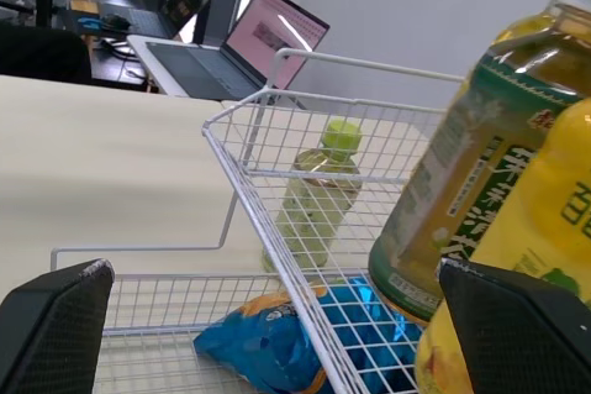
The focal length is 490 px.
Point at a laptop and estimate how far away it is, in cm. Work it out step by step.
Location: (232, 72)
Edge pixels: (177, 81), (308, 12)
Size in the image = √((308 - 177)² + (81 - 12)²) = 148 px
Actual size ≈ 35.5 cm
Distance = focal length × actual size / size in the image = 490 × 35.5 / 148 = 117.5 cm
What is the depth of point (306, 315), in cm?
16.5
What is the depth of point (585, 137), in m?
0.13
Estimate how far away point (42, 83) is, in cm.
65.3
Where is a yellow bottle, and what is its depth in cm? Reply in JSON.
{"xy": [562, 230], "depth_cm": 13.7}
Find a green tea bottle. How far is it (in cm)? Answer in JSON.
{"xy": [315, 208], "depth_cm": 39.2}
